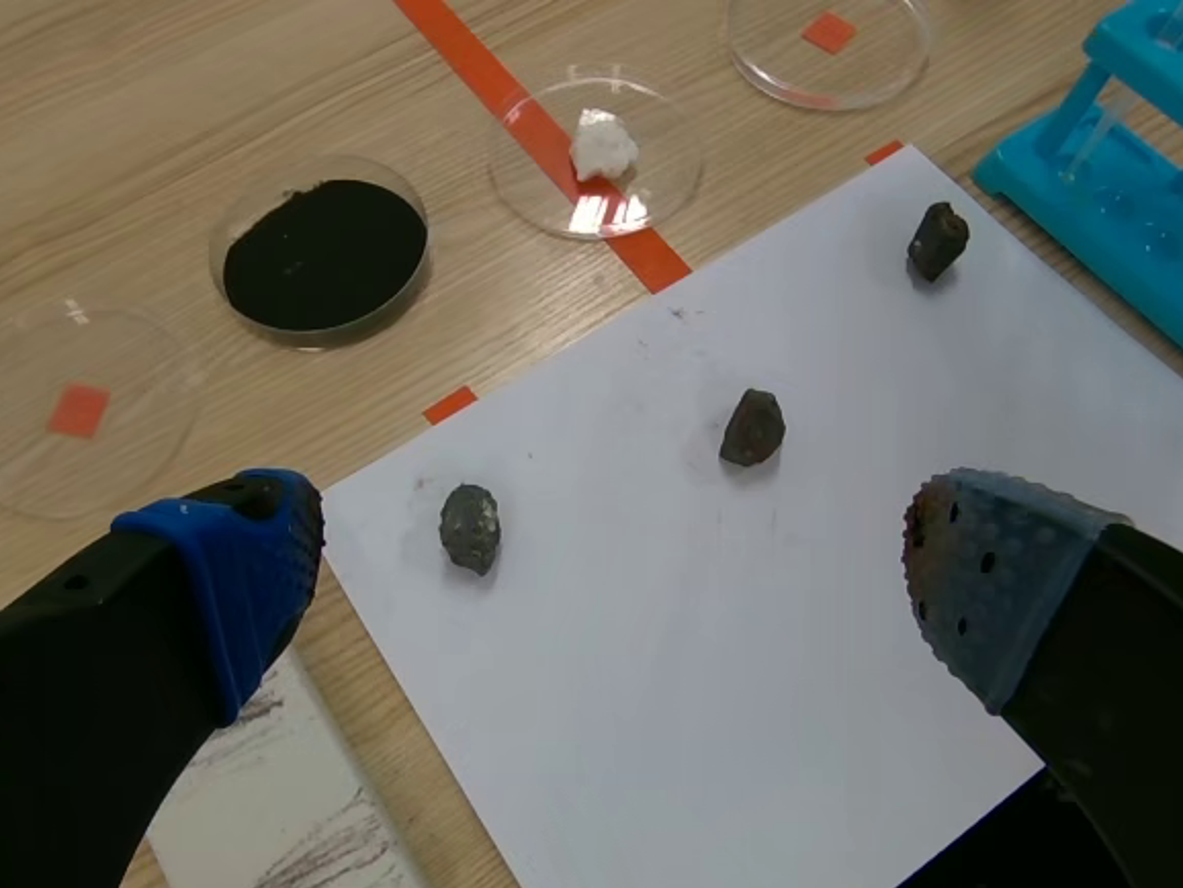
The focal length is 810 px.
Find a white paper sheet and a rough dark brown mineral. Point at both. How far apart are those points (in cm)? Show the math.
White paper sheet: at (696, 721), depth ≈ 25.2 cm
Rough dark brown mineral: at (469, 516), depth ≈ 26.0 cm
Gap in the image plane ≈ 9.6 cm
Depth gap = 26.0 − 25.2 = 0.8 cm
Total distance = √(gap in the image plane² + depth gap²) = √(9.6² + 0.8²) = 9.6 cm
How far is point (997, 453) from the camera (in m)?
0.28
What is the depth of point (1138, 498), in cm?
27.6
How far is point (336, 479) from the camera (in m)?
0.29
